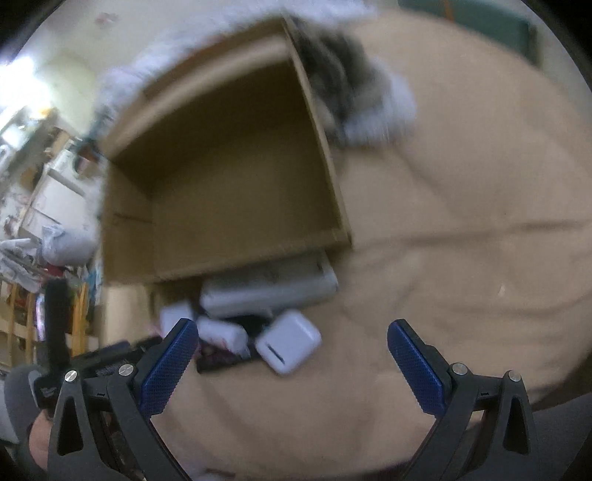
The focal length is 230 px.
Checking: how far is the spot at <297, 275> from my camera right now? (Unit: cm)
21.0 cm.
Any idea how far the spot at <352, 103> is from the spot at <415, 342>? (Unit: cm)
28.9 cm.
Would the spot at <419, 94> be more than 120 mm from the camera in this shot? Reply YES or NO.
YES.
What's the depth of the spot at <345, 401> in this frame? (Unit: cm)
16.6 cm.
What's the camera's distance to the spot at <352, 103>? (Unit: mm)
244 mm.
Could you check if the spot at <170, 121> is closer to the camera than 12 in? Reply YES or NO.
YES.
